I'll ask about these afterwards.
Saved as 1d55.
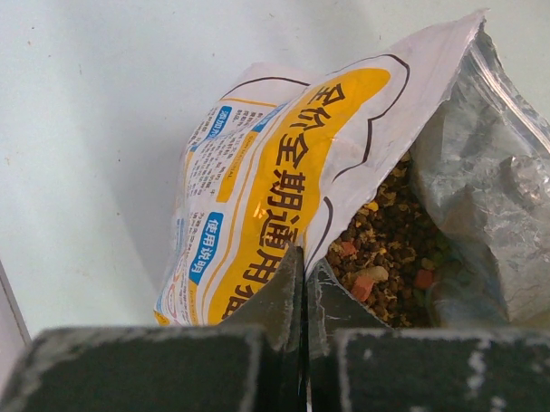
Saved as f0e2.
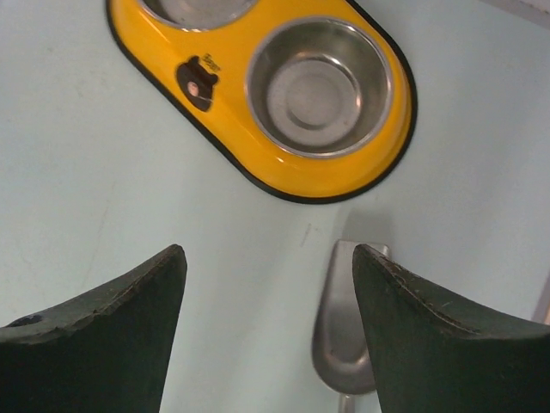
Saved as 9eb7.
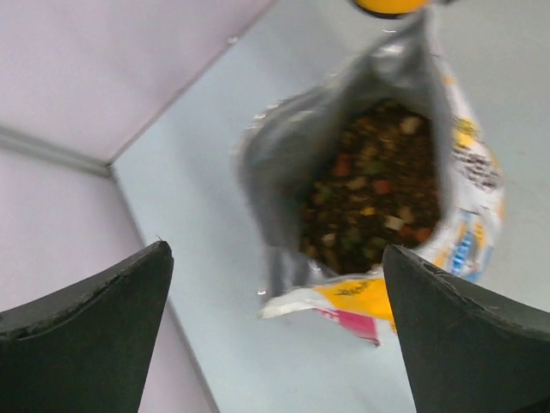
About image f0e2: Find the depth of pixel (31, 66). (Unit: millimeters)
390 millimeters.
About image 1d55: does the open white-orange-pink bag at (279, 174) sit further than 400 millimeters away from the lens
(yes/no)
No.
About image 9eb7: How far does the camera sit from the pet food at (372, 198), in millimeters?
365 millimeters.
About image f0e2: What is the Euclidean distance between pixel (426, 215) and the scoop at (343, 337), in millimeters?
151 millimeters.
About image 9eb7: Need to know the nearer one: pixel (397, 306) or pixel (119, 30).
Pixel (397, 306).
